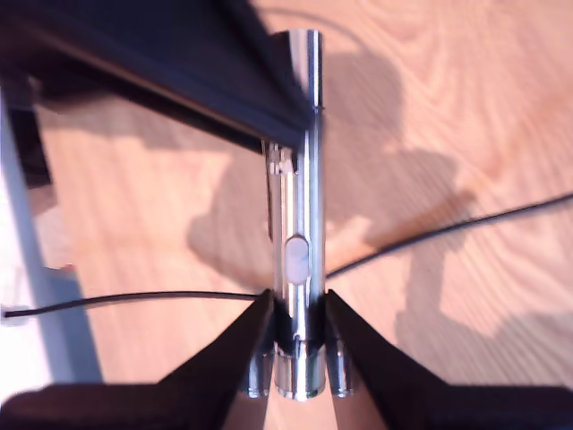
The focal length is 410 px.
> Find the distance between point 340,407 and the camera. Answer in a sentence.
It's roughly 104 mm from the lens.
> From the camera's point of view, is point 209,254 or point 489,382 farther away? Answer in a sentence.
That would be point 209,254.
> Between point 125,246 and point 315,142, which is at greater depth? Answer in a sentence.
I think point 125,246.
> So how far away from us is point 491,66 in this picture? Answer in a sentence.
The camera is 253 mm from point 491,66.
> how far away is point 300,156 from the camera in this shot
Tell me briefly.
Maybe 113 mm.
